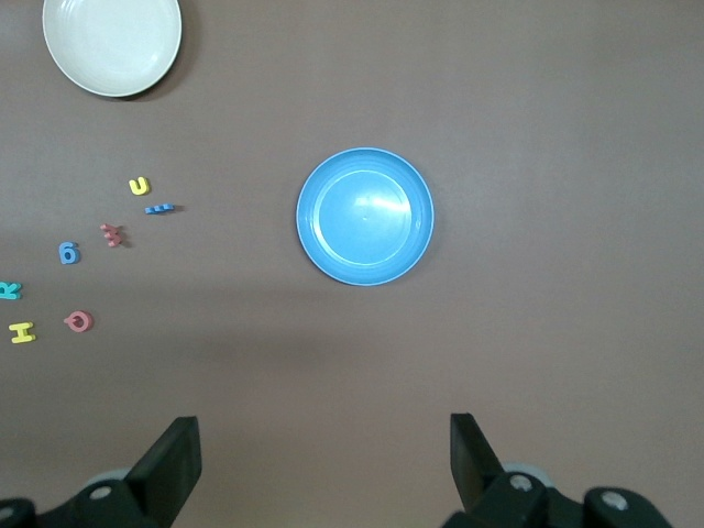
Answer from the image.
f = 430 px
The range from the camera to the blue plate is 0.630 metres.
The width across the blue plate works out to 0.196 metres.
